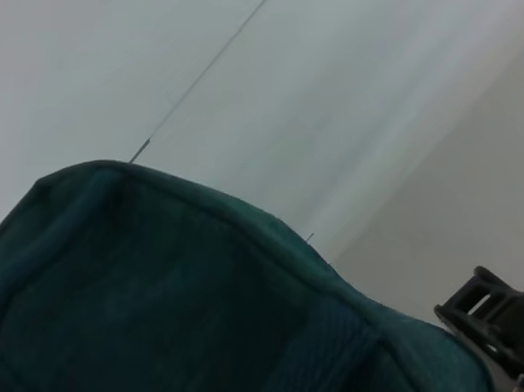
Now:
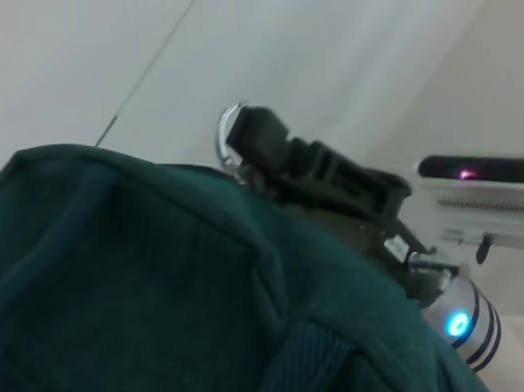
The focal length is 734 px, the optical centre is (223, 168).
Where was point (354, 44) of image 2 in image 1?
[388, 82]
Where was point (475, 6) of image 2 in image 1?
[511, 53]
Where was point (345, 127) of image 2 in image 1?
[370, 162]
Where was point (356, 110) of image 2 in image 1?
[383, 147]
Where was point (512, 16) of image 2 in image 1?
out of view
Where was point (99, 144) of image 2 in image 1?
[128, 164]
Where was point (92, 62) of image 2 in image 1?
[131, 85]
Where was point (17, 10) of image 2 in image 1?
[65, 31]
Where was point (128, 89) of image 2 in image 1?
[163, 113]
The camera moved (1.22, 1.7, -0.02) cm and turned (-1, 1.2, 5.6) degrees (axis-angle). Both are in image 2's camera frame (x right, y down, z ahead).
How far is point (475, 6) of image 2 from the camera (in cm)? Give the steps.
Match in image 1: (511, 53)
Lens distortion: small
Without the rotation = (511, 53) rotated by (1, -1.2, -5.6) degrees = (481, 14)
Parallax in y = 14 - 6 = 8 px, too small to triangulate
Depth by eye ≈ 156.8 cm
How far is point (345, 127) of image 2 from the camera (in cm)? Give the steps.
Match in image 1: (370, 162)
Lens distortion: small
Without the rotation = (370, 162) rotated by (1, -1.2, -5.6) degrees = (352, 136)
Parallax in y = 136 - 127 = 9 px, too small to triangulate
Depth by eye ≈ 134.9 cm
